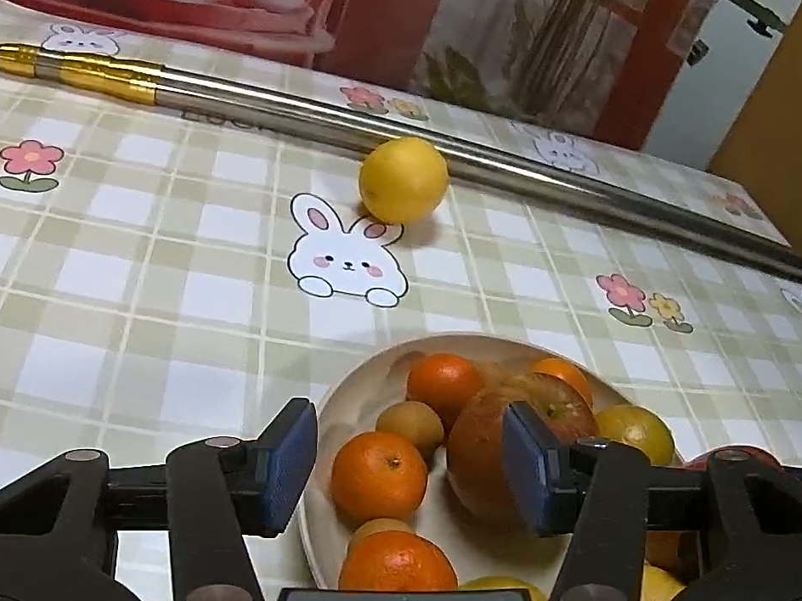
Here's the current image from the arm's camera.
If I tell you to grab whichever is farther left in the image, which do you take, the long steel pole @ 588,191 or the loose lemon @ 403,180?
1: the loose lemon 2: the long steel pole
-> 1: the loose lemon
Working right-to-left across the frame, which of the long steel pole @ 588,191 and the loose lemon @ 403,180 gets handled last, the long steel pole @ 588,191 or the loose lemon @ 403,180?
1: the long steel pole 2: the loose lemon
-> 2: the loose lemon
